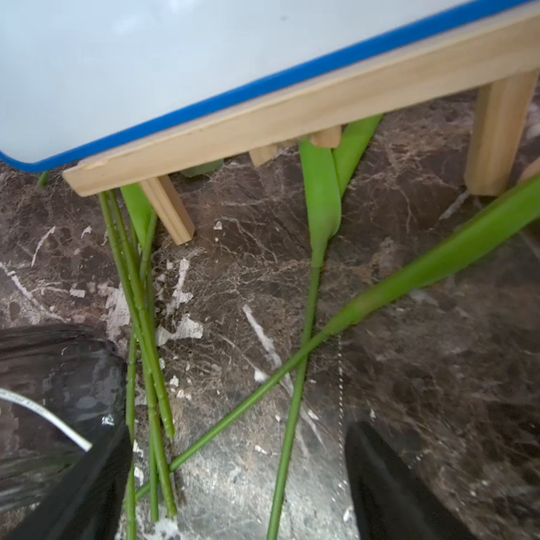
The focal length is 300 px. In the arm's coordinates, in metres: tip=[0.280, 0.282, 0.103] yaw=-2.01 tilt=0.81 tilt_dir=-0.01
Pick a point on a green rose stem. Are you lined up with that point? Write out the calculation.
Green rose stem: at (525, 201)
Where the gripper would land if lowered vertically: (294, 404)
Error right in the image ~ 0.108 m
Error up in the image ~ 0.085 m
Image right, in the arm's axes = (cos(yaw), sin(yaw)) = (cos(-2.01), sin(-2.01)) = (-0.425, -0.905)
Image up, in the arm's axes = (-sin(yaw), cos(yaw)) = (0.905, -0.425)
Move = error right * image right + error up * image up = 0.108 * (-0.425, -0.905) + 0.085 * (0.905, -0.425) = (0.031, -0.134) m
Goal = tip + move = (0.280, 0.282) + (0.031, -0.134) = (0.311, 0.148) m
Length of the move = sqrt(0.031**2 + (-0.134)**2) = 0.138 m
Lined up (within 0.02 m)? 0.138 >= 0.02, so no
